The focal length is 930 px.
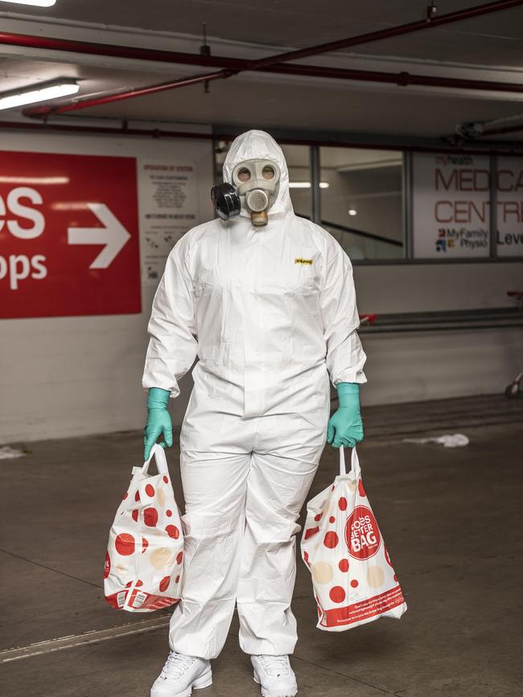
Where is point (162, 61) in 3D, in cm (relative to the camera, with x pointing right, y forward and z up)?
(-45, 429, 133)

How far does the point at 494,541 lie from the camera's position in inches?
155

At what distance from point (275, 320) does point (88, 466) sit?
11.2 feet

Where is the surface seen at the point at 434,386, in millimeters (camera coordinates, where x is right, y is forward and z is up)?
(1510, 8125, -331)

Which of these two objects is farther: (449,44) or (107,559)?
(449,44)

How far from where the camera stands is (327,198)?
7.62 m

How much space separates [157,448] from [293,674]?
2.35 ft

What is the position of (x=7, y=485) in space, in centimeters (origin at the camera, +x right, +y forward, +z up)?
(-141, 514, -76)

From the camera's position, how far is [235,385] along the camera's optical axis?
2.47 metres

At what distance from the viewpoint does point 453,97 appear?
5812mm

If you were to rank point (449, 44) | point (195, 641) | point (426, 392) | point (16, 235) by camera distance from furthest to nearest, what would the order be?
1. point (426, 392)
2. point (16, 235)
3. point (449, 44)
4. point (195, 641)

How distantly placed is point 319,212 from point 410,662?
529cm

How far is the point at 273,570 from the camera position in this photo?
252cm

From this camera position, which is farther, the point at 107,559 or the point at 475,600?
the point at 475,600

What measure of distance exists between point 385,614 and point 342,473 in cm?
40

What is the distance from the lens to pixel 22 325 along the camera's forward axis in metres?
6.38

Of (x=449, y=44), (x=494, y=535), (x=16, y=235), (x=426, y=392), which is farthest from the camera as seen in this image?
(x=426, y=392)

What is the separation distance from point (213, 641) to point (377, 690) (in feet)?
1.53

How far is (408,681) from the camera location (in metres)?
2.57

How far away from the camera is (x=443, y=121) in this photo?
23.6ft

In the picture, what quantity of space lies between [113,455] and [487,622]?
11.1ft

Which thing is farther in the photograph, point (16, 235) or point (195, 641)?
point (16, 235)

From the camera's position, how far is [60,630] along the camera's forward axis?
3.01m
